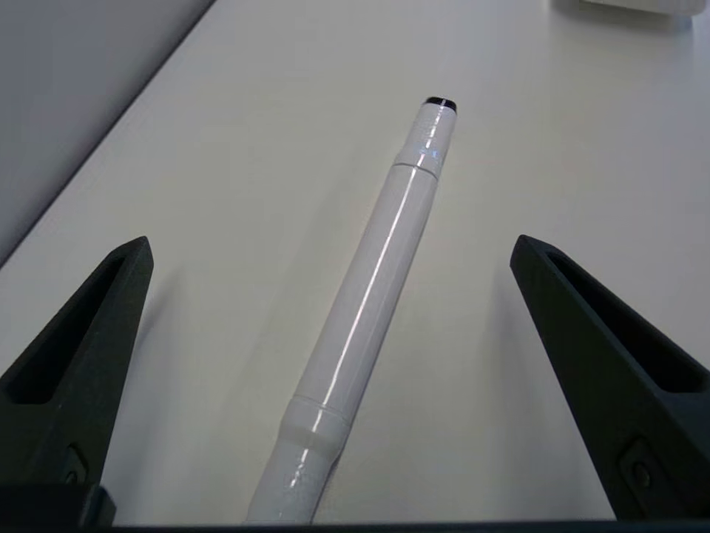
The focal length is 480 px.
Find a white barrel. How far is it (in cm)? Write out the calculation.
Position in the image: (372, 285)
Edge pixels: (332, 304), (389, 325)
Size in the image = sqrt((389 - 332)^2 + (325 - 304)^2) = 61 px
Real size: about 1.8 cm
Distance from the camera = focal length * real size / size in the image = 480 * 1.8 / 61 = 14.2 cm
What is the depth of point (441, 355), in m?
0.141
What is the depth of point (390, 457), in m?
0.128
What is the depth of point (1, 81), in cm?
14.6
